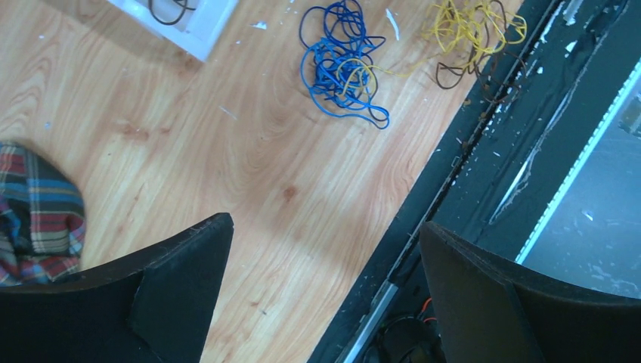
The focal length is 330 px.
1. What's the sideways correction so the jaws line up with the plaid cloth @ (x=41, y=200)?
Left 26.9 cm.
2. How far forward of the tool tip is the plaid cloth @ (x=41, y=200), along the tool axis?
9.7 cm.
